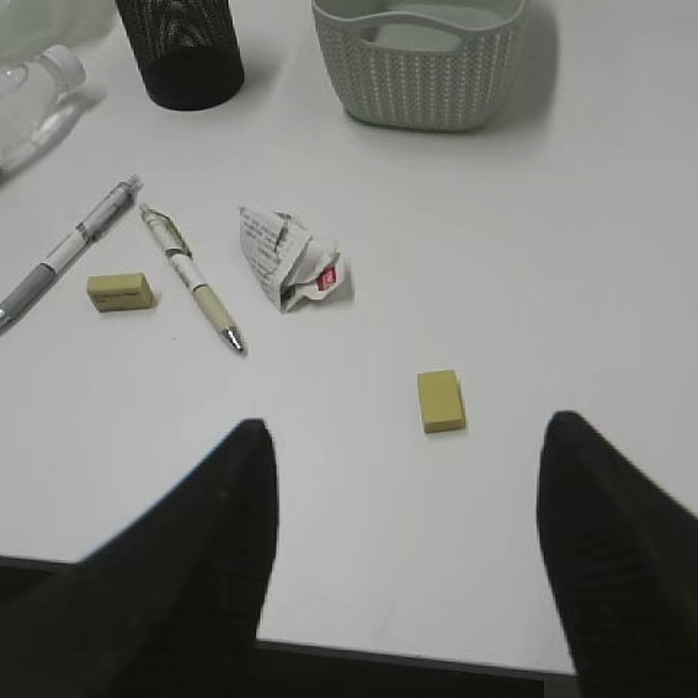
Side of the yellow eraser seen at (x=438, y=388) with respect to the end effector: left or right?
A. right
B. left
Answer: A
Is the gap between the fingertips and the silver pen seen at (x=121, y=195) smaller than 700 millimetres?
A. No
B. Yes
Answer: B
sideways offset the basket seen at (x=429, y=64) vs gripper
A. 21 millimetres left
B. 21 millimetres right
Answer: B
As viewed from the wrist camera, by how much is the basket seen at (x=429, y=64) above or below the gripper's line?
A. 32 millimetres up
B. 32 millimetres down
Answer: A
How far does the basket seen at (x=429, y=64) lie from the point of view of this shot?
A. 296 millimetres
B. 478 millimetres
Answer: B
